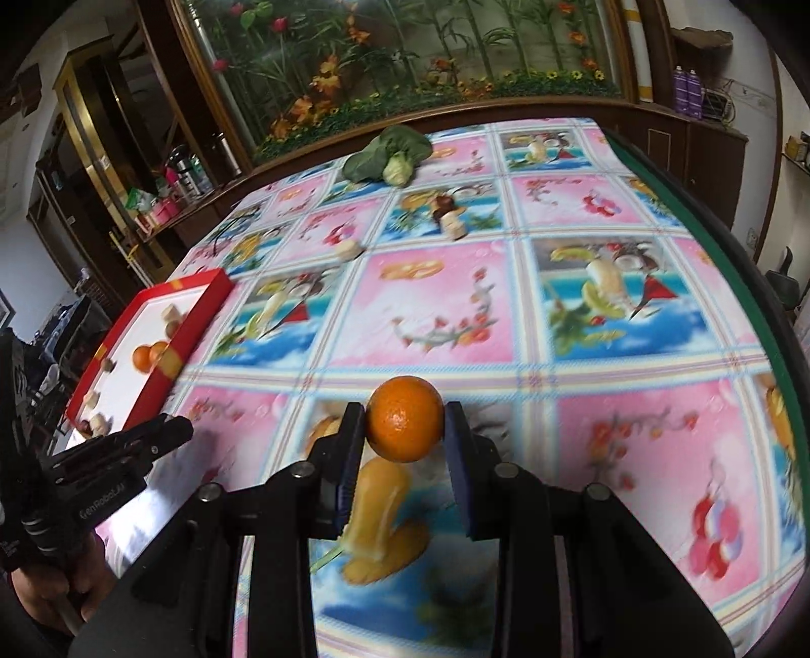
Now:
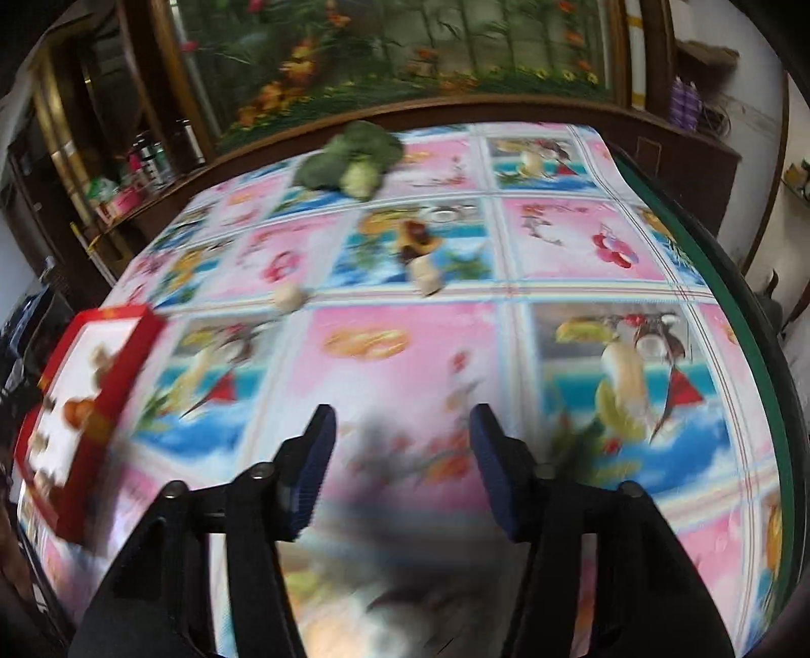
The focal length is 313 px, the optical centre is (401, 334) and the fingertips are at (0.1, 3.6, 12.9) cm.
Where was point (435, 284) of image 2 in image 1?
[460, 231]
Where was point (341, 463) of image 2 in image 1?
[397, 339]
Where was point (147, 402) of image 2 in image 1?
[221, 339]
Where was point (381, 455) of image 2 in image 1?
[425, 332]
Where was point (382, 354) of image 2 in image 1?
[423, 275]
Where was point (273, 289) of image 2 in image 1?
[333, 249]
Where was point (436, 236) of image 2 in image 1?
[460, 206]
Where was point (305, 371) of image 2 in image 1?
[365, 292]
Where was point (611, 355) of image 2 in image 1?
[594, 267]
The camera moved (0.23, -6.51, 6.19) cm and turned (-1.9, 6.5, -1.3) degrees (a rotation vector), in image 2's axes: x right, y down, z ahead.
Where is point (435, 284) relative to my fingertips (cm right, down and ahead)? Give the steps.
Same point in image 1: (460, 231)
Lens distortion: too large to triangulate
Depth by eye ≈ 19.7 cm
Right of the camera = (x − centre x) × depth / focal length = (435 − 401) × 19.7 / 313 = 2.1 cm
Down from the camera = (y − centre y) × depth / focal length = (284 − 334) × 19.7 / 313 = -3.1 cm
Offset = (right, down, depth) − fingertips = (2.1, -3.1, 19.7) − (0.1, 3.6, 12.9) = (2.0, -6.7, 6.8) cm
Would the fingertips close on that exact spot? no
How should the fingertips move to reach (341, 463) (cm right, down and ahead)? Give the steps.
Same point in image 1: (397, 339)
Lens distortion: small
With the camera's turn undone = (397, 339) rotated by (1.9, -6.5, 1.3) degrees = (361, 328)
Disparity in y = 328 − 463 = -135 px
Pixels from centre = 328 − 334 = -6 px
Depth = (focal length × move down − pixels from centre × move ahead) / disparity = (313 × (-6.51) − (-6) × 6.19) / (-135) = (-2037.63 − (-37.14)) / (-135) = -2000.49 / (-135) = 14.8 cm
Right of the camera ≈ -3.0 cm
Down from the camera ≈ 6.6 cm
Offset = (right, down, depth) − fingertips = (-3.0, 6.6, 14.8) − (0.1, 3.6, 12.9) = (-3.1, 3.0, 1.9) cm
Would the fingertips close on that exact spot? no
